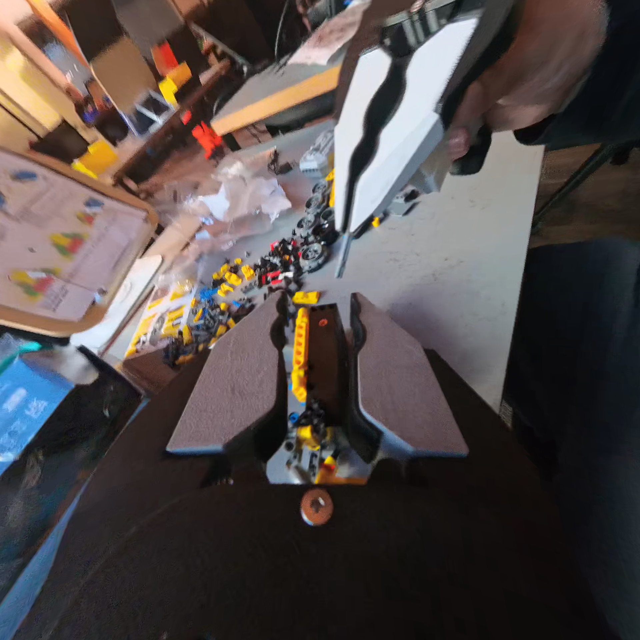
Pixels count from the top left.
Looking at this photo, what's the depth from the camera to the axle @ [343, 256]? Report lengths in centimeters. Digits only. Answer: 16.0
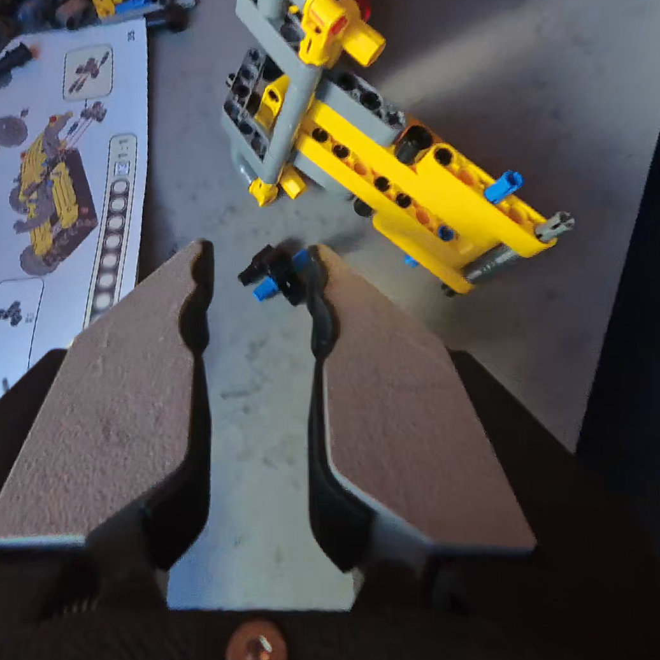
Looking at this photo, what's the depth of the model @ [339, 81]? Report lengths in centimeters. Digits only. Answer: 13.3
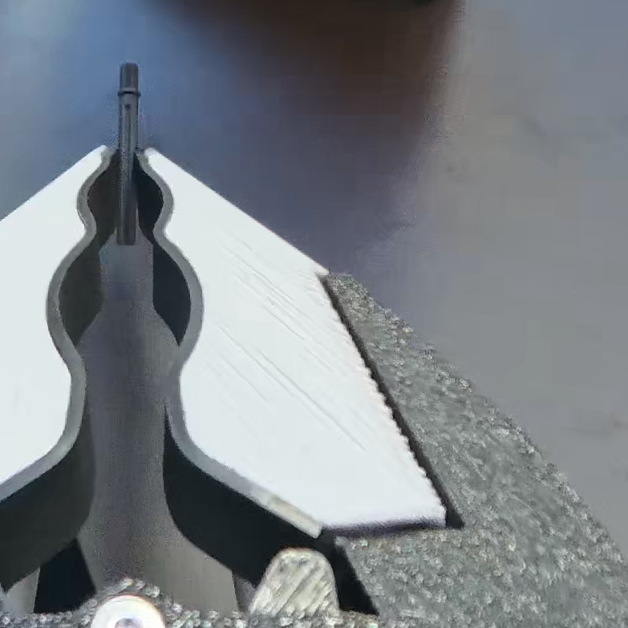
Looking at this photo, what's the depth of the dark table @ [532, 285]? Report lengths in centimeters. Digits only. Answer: 17.1
